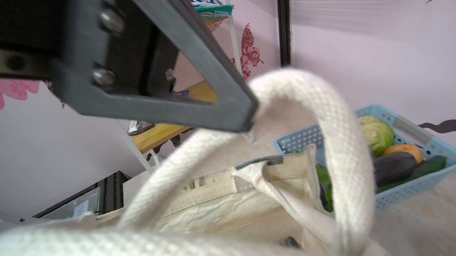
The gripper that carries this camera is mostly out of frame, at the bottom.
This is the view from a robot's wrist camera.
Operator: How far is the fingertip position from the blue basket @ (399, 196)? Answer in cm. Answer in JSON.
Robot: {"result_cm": 38.0}
